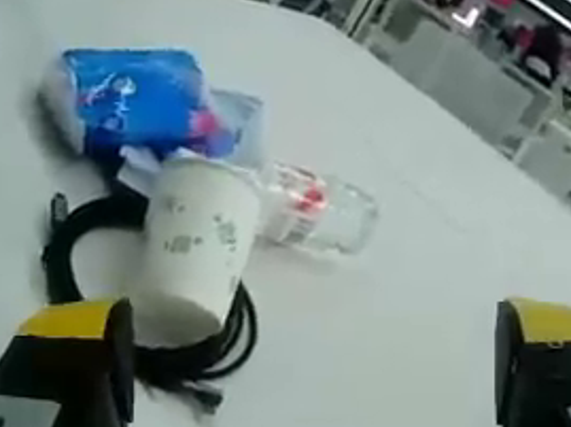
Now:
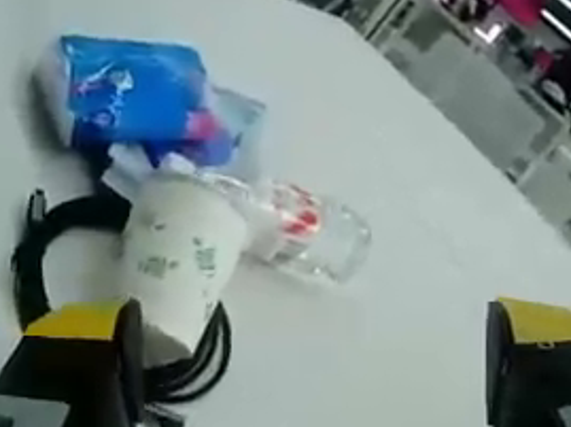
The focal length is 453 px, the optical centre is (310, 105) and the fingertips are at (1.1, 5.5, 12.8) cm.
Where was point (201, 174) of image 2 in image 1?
[211, 160]
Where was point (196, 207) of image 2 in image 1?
[212, 187]
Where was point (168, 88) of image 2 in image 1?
[168, 90]
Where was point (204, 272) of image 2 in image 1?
[227, 246]
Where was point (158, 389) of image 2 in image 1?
[191, 367]
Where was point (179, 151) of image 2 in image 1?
[186, 147]
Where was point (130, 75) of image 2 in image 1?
[132, 81]
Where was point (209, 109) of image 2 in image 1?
[209, 107]
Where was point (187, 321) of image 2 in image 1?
[215, 294]
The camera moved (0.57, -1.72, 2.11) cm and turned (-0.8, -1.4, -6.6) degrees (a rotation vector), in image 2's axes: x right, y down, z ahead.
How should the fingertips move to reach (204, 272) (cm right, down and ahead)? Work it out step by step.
Same point in image 1: (227, 246)
Lens distortion: too large to triangulate
Depth by eye ~ 21.0 cm
Right of the camera ~ -5.3 cm
Down from the camera ~ 8.4 cm
From the fingertips = (right, down, depth) - fingertips = (-5.3, 8.4, 21.0) - (1.1, 5.5, 12.8) = (-6.4, 2.9, 8.2) cm
Would closing now pinch that exact spot? no
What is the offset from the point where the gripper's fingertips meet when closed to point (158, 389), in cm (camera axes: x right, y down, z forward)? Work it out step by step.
Same point in image 1: (191, 367)
Lens distortion: too large to triangulate
Depth by eye ~ 18.8 cm
Right of the camera ~ -7.8 cm
Down from the camera ~ 14.6 cm
From the fingertips = (right, down, depth) - fingertips = (-7.8, 14.6, 18.8) - (1.1, 5.5, 12.8) = (-8.9, 9.1, 6.0) cm
Would closing now pinch that exact spot? no
